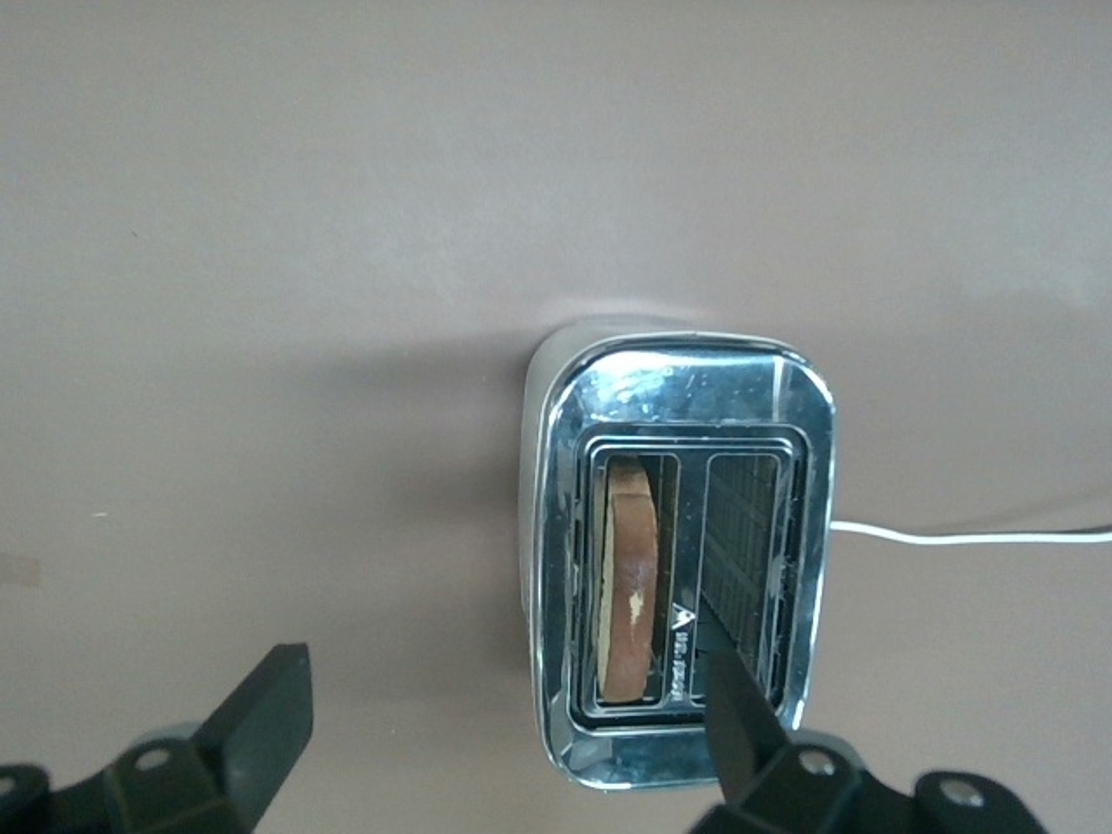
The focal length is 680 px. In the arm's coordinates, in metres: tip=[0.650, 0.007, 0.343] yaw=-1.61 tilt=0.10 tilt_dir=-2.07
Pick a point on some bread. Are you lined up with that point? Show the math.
Bread: at (622, 638)
Where the gripper would land: (500, 425)
Offset right in the picture ~ 0.051 m
Offset up in the picture ~ -0.062 m
Picture right, in the arm's axes = (cos(yaw), sin(yaw)) = (cos(-1.61), sin(-1.61)) = (-0.039, -0.999)
Picture up, in the arm's axes = (-sin(yaw), cos(yaw)) = (0.999, -0.039)
Move = offset right * picture right + offset up * picture up = 0.051 * (-0.039, -0.999) + (-0.062) * (0.999, -0.039) = (-0.064, -0.049) m
New position = tip + move = (0.650, 0.007) + (-0.064, -0.049) = (0.586, -0.042) m
Length of the move = sqrt((-0.064)**2 + (-0.049)**2) = 0.081 m
Lined up (within 0.02 m)? 0.081 >= 0.02, so no
